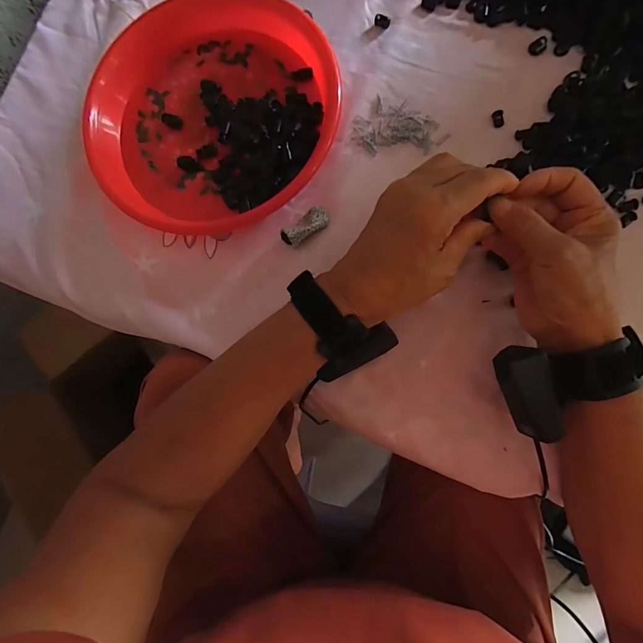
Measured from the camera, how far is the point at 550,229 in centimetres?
23.4

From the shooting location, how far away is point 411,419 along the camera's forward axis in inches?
12.42

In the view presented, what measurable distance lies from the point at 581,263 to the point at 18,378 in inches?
34.01

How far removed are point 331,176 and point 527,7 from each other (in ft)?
0.810

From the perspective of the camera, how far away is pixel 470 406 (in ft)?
1.008

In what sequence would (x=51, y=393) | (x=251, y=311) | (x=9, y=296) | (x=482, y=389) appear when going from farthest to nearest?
(x=51, y=393) > (x=9, y=296) > (x=251, y=311) > (x=482, y=389)

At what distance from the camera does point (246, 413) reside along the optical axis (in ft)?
0.828

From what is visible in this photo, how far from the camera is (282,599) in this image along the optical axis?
257mm

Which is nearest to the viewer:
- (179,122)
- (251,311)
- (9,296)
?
(251,311)

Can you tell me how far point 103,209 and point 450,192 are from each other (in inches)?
13.22

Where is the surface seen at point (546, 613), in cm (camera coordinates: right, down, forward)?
(21.5, 28.0, 32.3)

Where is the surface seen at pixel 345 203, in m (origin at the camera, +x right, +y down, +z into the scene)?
(0.025, -0.114, 0.357)

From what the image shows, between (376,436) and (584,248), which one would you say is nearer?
(584,248)

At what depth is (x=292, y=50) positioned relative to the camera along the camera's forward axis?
38.9 cm

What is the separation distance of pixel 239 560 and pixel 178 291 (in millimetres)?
275

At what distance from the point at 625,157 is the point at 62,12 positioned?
616 millimetres

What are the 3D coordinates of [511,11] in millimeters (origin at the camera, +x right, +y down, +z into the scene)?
(186, -300, 354)

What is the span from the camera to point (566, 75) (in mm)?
337

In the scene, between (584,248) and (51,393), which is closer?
(584,248)

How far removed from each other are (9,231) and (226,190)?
235 mm

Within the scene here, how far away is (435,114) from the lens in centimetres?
35.6

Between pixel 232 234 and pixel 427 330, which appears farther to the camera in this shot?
pixel 232 234

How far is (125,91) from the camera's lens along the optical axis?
394mm
